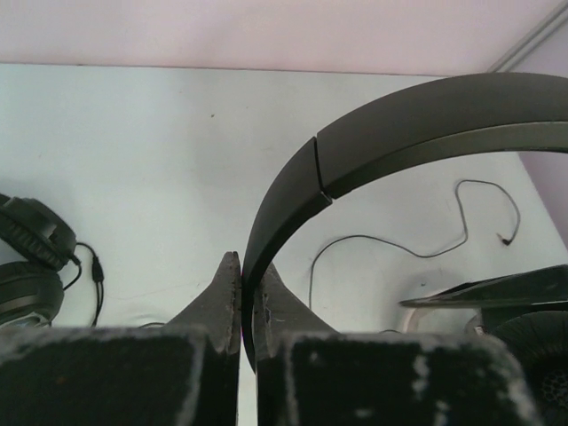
Checking: how far is the spot at (164, 38) from the spot at (552, 55), in cm? Number only.
Answer:
79.5
I want to know how far the spot at (552, 55) is from the camera. (in cm) Number only.
Answer:
84.1
how far away is the spot at (298, 58) from the camera in this shot
(in cm) Number only.
Answer:
74.2
Give me the difference in range between the spot at (532, 23) and the spot at (164, 38), the first being farther. (in cm) Number only.
Answer:
21.1
distance from camera to the spot at (299, 247), in cm? Number only.
Answer:
61.0
What depth would a depth sensor at the camera report for the spot at (562, 275), in cm? Number only.
Answer:
27.2
How far would I have to move to get from the spot at (566, 99) to the spot at (562, 275) in a straight line, in cm? Number only.
Answer:
23.7
The spot at (566, 99) — depth, in cm? Number only.
Answer:
8.5
